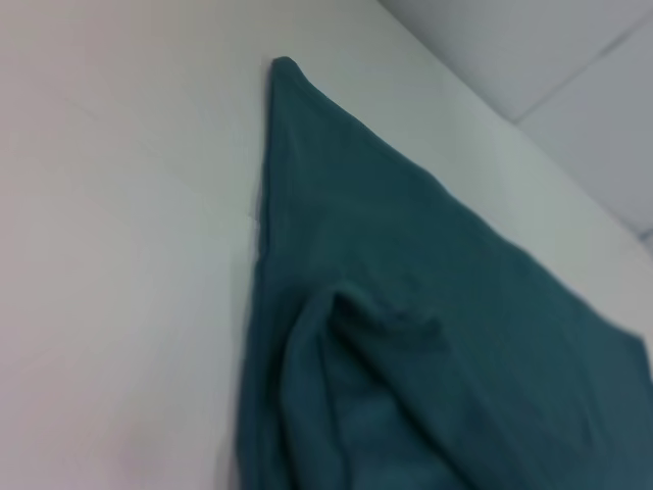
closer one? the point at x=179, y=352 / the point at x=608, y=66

point at x=179, y=352

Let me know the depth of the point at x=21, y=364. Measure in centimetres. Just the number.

21.1

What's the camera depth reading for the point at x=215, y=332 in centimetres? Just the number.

27.9

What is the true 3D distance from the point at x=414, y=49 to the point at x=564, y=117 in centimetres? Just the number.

28.8

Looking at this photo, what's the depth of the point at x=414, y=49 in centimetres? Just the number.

82.3

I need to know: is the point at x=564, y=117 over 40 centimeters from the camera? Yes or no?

Yes

